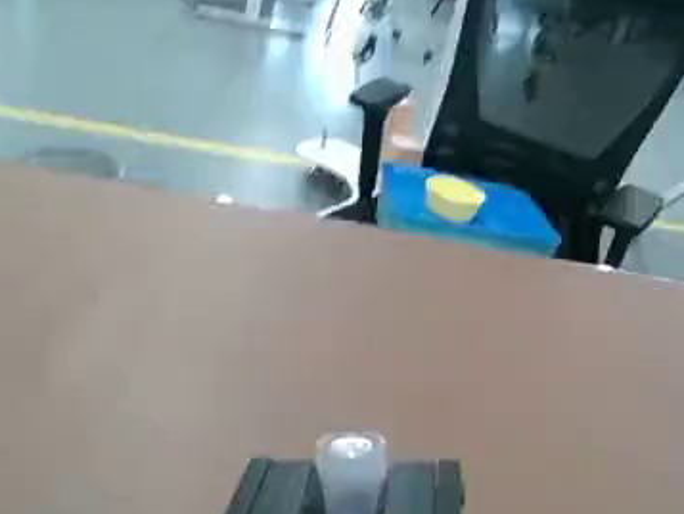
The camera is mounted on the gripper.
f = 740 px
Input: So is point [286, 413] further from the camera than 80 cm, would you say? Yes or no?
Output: No.
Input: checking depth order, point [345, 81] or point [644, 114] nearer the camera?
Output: Point [644, 114].
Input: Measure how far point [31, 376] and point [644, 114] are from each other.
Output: 128 cm.
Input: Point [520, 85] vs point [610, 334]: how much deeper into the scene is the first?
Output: 84 cm.
